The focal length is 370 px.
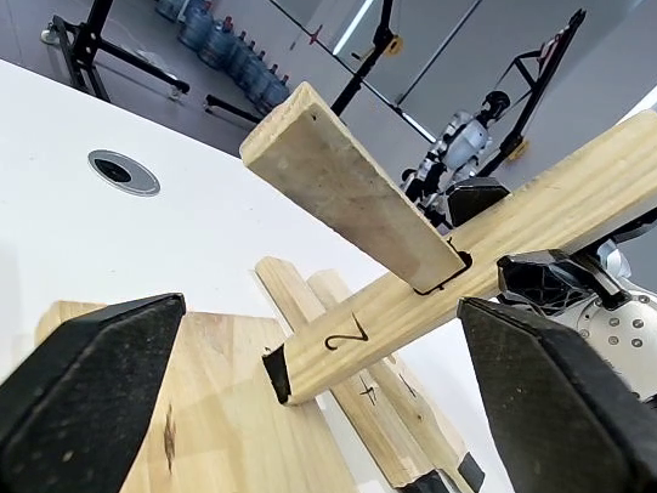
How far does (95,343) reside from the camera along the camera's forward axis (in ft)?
0.206

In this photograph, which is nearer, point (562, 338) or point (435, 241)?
point (562, 338)

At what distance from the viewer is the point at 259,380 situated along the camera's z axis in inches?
8.28

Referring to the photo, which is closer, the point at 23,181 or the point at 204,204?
the point at 23,181

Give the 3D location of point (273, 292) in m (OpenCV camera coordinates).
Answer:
(-0.048, 0.040, 0.321)

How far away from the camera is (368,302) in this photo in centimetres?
20.7

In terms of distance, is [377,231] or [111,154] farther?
[111,154]

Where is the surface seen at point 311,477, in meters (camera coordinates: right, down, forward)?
(-0.009, 0.120, 0.182)

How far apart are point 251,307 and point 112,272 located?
105mm

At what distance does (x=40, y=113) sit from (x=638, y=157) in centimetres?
40.6

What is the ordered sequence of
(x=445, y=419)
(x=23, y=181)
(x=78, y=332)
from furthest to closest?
(x=445, y=419)
(x=23, y=181)
(x=78, y=332)

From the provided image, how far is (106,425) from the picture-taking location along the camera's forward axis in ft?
0.206

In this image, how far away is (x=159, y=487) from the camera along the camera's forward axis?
0.455 feet

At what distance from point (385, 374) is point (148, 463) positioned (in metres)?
0.221

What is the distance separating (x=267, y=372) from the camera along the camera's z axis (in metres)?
0.219

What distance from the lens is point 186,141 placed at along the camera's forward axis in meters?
0.463

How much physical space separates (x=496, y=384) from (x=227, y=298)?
24.4cm

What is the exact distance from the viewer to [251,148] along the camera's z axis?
0.119 metres

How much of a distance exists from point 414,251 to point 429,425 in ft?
0.677

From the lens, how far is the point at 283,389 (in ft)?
0.687

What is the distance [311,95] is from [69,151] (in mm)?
284

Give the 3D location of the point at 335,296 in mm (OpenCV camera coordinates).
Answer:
(7, 51, 365)

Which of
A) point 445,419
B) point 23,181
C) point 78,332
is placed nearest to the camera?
point 78,332
